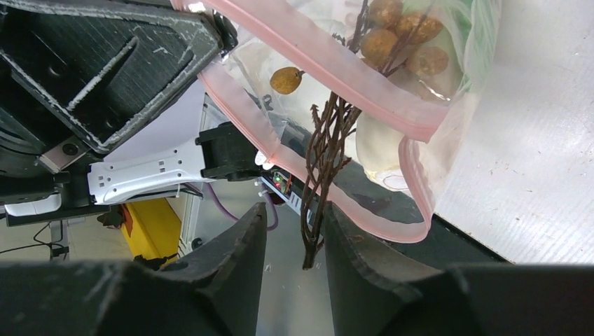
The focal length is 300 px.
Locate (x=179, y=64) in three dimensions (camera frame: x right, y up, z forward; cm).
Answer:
(-4.7, 4.2, 11.9)

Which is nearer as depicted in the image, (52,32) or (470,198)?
(52,32)

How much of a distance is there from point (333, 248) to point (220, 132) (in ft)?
1.210

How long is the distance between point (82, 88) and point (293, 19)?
10.3cm

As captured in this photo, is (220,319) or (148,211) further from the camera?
(148,211)

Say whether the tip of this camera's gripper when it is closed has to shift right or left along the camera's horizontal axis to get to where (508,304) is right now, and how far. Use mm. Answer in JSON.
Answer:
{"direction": "right", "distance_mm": 23}

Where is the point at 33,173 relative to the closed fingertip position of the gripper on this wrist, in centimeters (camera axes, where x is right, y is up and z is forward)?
(-19.5, 1.6, 7.3)

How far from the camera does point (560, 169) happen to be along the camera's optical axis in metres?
0.260

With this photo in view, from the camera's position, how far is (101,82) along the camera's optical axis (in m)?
0.132

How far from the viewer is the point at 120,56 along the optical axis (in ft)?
0.407

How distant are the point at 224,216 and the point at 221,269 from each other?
660 mm

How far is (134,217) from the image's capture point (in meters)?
2.774

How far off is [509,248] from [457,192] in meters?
0.070

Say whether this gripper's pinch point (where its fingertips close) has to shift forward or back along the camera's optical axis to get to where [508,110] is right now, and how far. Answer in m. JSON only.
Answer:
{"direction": "forward", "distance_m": 0.134}

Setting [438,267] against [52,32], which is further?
[438,267]

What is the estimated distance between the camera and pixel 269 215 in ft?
1.895

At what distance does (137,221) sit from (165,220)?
236mm

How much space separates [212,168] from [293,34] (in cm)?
35.0

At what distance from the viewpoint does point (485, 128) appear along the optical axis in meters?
0.298

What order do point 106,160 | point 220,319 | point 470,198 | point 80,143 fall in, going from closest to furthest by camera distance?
point 220,319, point 80,143, point 470,198, point 106,160

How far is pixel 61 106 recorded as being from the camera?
13.2 centimetres

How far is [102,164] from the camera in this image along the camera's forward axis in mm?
440

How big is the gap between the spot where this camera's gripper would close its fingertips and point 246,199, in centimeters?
49.4

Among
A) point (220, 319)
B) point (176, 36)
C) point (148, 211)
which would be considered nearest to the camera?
point (220, 319)

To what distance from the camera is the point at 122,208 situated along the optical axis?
117.09 inches

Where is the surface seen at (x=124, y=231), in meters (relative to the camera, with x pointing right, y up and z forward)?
(-1.753, -0.614, 3.039)

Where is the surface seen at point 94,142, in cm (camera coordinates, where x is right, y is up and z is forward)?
(-9.5, 1.3, 14.1)
